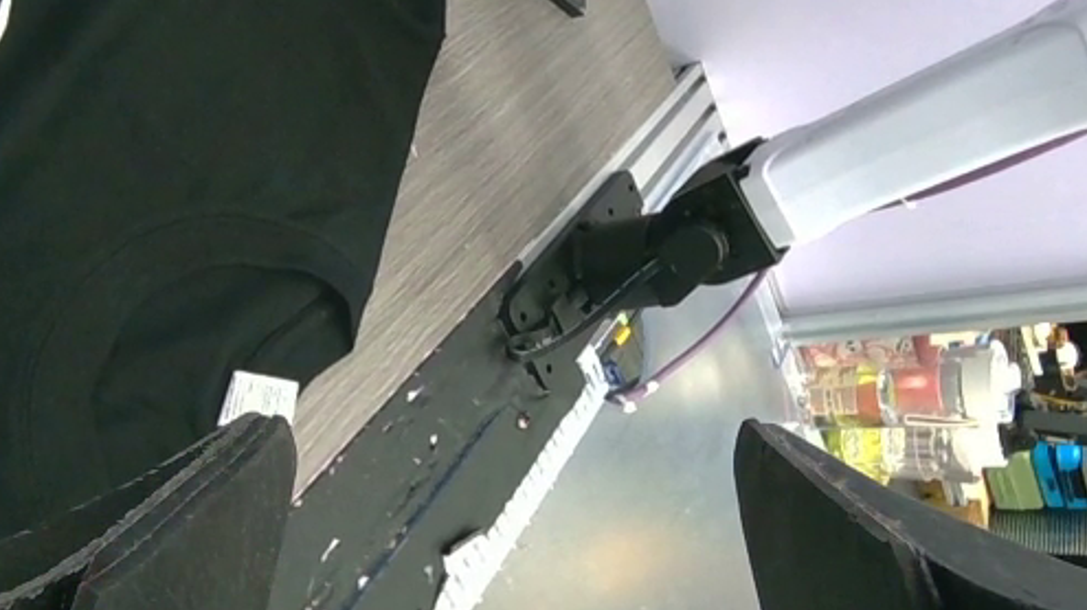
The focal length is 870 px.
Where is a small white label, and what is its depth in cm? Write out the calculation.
Position in the image: (253, 391)
Edge pixels: (227, 398), (297, 398)
Size in the image = 297 - 227 = 70 px
True size ≈ 2.9 cm
Distance = focal length * true size / size in the image = 870 * 2.9 / 70 = 36.0 cm
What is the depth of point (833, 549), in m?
0.102
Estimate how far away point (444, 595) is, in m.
0.466
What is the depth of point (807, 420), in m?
0.921
